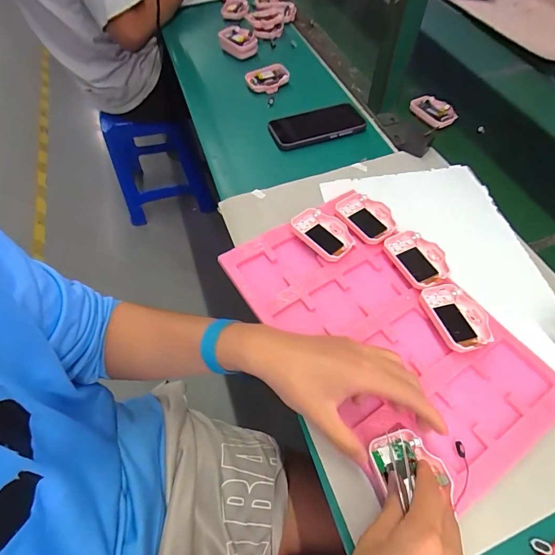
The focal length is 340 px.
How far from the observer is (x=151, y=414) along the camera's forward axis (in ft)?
1.604

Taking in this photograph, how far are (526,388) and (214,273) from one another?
139.9cm

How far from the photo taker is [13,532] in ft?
0.808

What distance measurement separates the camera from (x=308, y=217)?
47.8 centimetres

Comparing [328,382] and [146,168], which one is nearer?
[328,382]

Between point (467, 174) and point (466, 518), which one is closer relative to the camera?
point (466, 518)

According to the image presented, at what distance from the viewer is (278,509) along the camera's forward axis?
460mm

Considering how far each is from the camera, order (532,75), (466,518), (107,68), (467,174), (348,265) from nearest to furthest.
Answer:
(466,518), (348,265), (467,174), (532,75), (107,68)

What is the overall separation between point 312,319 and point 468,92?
0.597 metres

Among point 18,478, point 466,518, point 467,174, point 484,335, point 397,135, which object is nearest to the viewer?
point 18,478

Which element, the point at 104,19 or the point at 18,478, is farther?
the point at 104,19

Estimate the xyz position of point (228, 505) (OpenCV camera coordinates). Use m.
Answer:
(-0.062, 0.295, 0.440)

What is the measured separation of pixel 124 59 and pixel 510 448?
3.866ft

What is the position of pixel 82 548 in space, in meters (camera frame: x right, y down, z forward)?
(-0.179, 0.251, 0.318)

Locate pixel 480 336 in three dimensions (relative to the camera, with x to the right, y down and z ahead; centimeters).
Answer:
(22.9, 6.7, 37.8)

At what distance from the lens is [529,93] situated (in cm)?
76.4

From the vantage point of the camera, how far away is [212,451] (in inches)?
18.55

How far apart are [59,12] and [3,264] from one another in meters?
0.901

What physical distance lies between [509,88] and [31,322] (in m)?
1.002

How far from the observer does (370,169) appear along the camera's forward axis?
56.6 cm

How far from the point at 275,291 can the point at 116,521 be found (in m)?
0.304

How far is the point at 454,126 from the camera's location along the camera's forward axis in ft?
2.113

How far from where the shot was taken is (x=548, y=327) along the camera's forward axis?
0.397m
